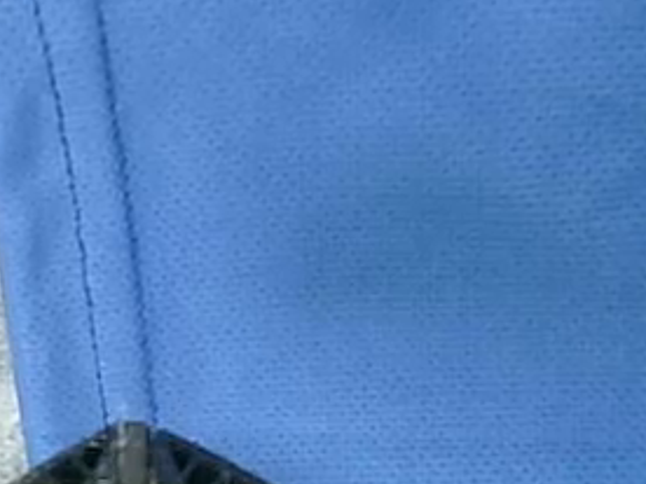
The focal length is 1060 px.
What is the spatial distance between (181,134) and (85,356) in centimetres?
3.6

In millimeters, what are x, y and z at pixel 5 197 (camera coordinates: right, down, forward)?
(-44, -6, 146)

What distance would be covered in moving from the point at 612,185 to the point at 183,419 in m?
0.067

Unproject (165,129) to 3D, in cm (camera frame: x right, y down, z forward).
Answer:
(-2.1, -1.5, 14.3)

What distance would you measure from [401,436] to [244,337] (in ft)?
0.088

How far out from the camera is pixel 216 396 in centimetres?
15.3

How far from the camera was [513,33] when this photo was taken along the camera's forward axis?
0.464 feet

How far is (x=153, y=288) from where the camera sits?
149 mm

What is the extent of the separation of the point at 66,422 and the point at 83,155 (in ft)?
0.136

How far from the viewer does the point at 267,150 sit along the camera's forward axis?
14.5 cm

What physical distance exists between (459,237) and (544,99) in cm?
2.1

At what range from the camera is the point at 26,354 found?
15.5 centimetres

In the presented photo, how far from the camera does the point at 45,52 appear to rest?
13.7 cm

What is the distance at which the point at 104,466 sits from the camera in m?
0.119

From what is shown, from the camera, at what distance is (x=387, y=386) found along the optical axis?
15.4 cm

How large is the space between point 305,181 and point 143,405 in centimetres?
4.0

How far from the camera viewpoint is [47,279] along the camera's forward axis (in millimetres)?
151

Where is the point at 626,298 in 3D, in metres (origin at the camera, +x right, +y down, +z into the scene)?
(0.041, 0.008, 0.153)
